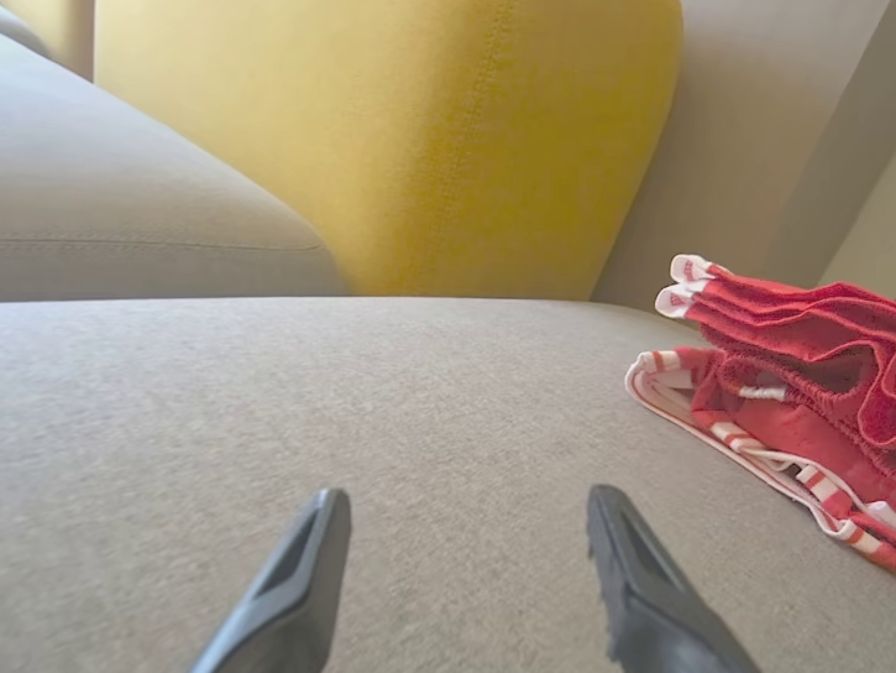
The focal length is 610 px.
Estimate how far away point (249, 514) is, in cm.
15.6
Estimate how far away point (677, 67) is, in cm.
65.1
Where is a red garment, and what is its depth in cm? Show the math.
Pixel: (884, 413)
Edges: (819, 462), (894, 302)
Span in pixels = √((894 - 819)² + (462 - 302)²) = 177 px
True span ≈ 7.2 cm
Depth = focal length · true span / span in pixels = 610 · 7.2 / 177 = 24.8 cm
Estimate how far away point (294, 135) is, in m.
0.679
